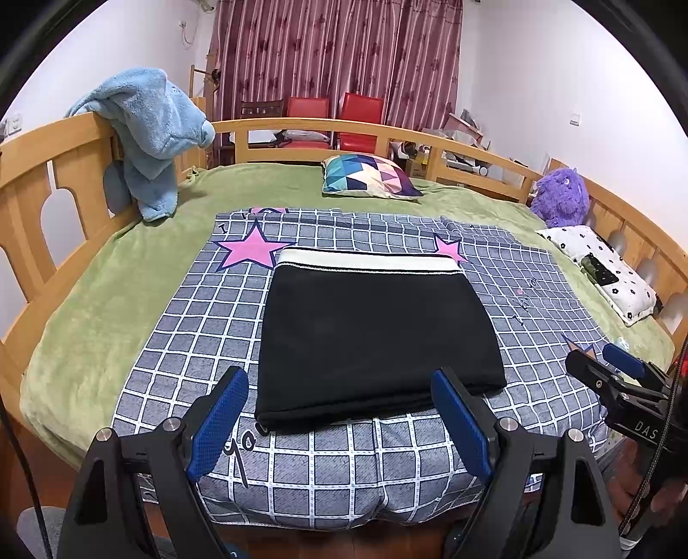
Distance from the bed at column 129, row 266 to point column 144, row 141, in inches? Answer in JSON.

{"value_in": 13.1}

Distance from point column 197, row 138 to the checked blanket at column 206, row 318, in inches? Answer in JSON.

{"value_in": 24.1}

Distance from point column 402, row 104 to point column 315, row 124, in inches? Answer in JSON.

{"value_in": 63.7}

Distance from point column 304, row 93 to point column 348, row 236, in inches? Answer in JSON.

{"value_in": 82.9}

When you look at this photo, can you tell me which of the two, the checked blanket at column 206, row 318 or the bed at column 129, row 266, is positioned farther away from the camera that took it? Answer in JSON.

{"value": "bed"}

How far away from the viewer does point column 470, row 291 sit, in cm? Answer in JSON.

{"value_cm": 40.7}

